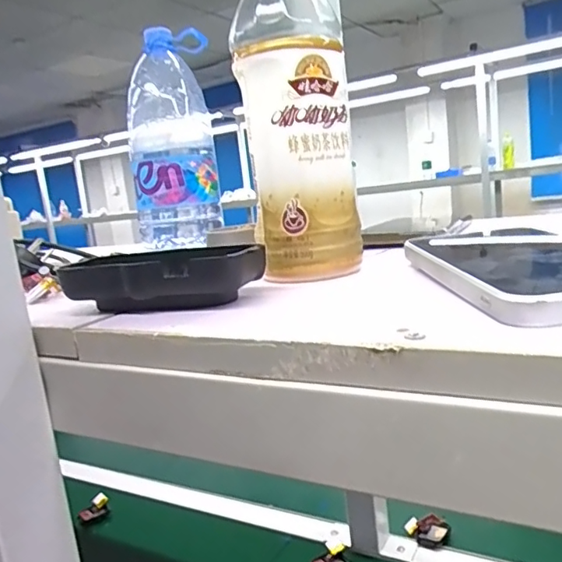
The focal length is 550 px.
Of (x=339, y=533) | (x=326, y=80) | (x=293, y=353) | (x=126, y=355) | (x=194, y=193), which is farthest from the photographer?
(x=339, y=533)

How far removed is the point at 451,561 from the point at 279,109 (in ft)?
1.997

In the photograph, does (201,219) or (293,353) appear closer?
(293,353)

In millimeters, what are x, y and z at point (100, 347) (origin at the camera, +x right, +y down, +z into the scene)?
(-87, 32, 262)

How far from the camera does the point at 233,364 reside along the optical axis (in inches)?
8.79

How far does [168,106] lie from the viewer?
62.1cm

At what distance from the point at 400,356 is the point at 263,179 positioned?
0.537ft

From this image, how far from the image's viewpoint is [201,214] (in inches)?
23.96

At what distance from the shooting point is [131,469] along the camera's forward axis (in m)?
0.964

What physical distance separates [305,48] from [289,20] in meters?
0.018

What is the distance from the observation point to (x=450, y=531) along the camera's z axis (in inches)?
27.42

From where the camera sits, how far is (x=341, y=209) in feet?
1.042

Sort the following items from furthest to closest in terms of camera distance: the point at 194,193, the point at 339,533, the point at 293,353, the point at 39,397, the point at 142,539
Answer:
the point at 142,539 → the point at 339,533 → the point at 194,193 → the point at 39,397 → the point at 293,353

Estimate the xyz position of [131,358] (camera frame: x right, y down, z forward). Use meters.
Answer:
(-0.070, 0.036, 0.254)

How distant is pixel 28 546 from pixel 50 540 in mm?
11

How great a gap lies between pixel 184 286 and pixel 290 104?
0.117 meters

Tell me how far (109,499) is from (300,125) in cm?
76.3

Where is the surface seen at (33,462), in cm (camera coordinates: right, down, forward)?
(-12.6, 9.2, 27.6)

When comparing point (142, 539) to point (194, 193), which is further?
point (142, 539)

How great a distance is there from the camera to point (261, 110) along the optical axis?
1.018 feet

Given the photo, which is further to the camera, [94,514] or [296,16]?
[94,514]

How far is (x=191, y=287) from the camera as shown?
0.892ft

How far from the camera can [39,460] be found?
0.278m
